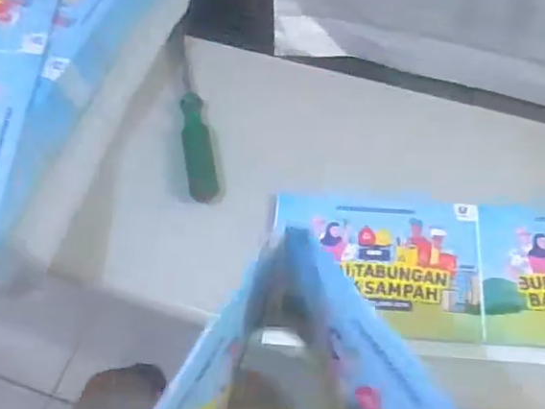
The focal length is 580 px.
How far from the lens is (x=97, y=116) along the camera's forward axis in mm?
470

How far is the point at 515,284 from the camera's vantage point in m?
0.40

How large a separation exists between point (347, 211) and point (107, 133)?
0.21 meters

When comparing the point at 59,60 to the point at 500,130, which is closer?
the point at 59,60

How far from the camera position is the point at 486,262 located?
412mm

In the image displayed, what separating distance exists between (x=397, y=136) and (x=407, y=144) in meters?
0.01

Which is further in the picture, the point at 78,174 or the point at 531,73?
the point at 531,73

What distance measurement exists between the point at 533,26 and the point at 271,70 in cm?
25.2

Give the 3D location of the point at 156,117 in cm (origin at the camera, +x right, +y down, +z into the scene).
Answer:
(-9.8, -7.4, 49.7)

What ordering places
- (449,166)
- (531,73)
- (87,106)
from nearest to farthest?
(87,106)
(531,73)
(449,166)

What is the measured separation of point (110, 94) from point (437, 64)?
0.32 m

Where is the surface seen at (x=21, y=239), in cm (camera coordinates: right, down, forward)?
(-18.2, 2.6, 42.9)

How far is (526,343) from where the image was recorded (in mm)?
386

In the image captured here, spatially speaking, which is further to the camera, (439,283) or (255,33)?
(255,33)

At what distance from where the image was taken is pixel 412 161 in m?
0.63

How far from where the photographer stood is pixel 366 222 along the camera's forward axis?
0.44 m

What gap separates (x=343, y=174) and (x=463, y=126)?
138mm

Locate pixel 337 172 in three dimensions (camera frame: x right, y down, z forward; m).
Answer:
(0.069, -0.034, 0.603)

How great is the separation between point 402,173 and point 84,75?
1.160 feet

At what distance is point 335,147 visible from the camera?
64.2 centimetres

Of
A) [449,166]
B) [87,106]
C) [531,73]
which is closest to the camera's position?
[87,106]

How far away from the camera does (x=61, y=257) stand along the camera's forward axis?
0.47 m

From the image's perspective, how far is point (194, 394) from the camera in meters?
0.20
